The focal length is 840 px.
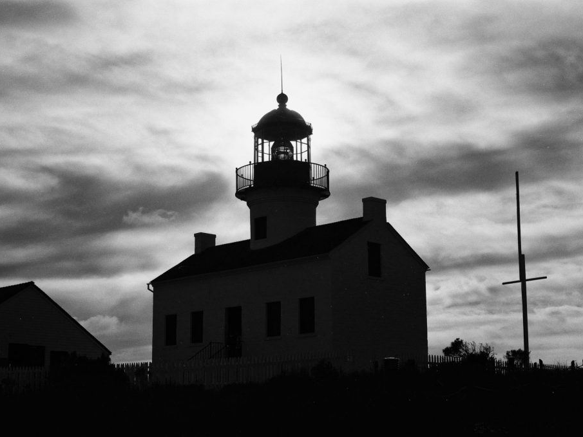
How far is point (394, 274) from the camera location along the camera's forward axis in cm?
3376

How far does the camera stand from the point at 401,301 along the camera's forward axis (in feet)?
111

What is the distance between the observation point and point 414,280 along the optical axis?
1363 inches

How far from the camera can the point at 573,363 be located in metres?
27.2

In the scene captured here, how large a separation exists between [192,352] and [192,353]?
59mm

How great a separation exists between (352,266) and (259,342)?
4.86 m

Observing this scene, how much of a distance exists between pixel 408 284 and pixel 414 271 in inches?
28.6

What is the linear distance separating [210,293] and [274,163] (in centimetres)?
625

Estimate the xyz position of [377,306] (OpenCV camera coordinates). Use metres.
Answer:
(3.35, 3.45, 32.72)

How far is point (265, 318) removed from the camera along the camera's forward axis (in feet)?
109

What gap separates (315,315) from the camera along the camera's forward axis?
31.3 metres

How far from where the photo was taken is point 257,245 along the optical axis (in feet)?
122

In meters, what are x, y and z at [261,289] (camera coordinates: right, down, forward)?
(-1.19, 2.87, 33.52)

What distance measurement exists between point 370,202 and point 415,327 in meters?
5.48

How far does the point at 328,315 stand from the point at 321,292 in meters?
0.92

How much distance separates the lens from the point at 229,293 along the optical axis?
34.8 meters

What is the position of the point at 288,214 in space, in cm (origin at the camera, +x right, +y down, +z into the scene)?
(-11, -17, 3635)

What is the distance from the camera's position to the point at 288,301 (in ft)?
106
